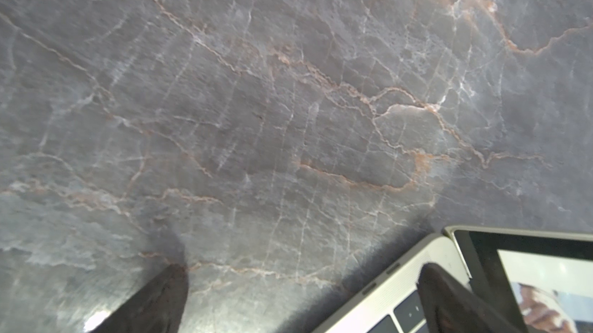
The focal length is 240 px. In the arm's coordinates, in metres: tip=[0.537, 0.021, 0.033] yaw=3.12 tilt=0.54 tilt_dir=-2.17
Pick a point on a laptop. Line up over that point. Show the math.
Laptop: at (557, 281)
Going straight down, the gripper lands at: (287, 259)
Gap right in the picture ≈ 0.101 m
Gap up in the picture ≈ -0.003 m
Picture right, in the arm's axes = (cos(yaw), sin(yaw)) = (cos(3.12), sin(3.12)) = (-1.000, 0.022)
Picture up, in the arm's axes = (-sin(yaw), cos(yaw)) = (-0.022, -1.000)
Move = gap right · picture right + gap up · picture up = 0.101 · (-1.000, 0.022) + (-0.003) · (-0.022, -1.000) = (-0.101, 0.005) m
Goal = tip + move = (0.537, 0.021) + (-0.101, 0.005) = (0.436, 0.026) m
Length of the move = √((-0.101)² + 0.005²) = 0.101 m
Lined up to begin with (within 0.02 m)? 0.101 ≥ 0.02, so no
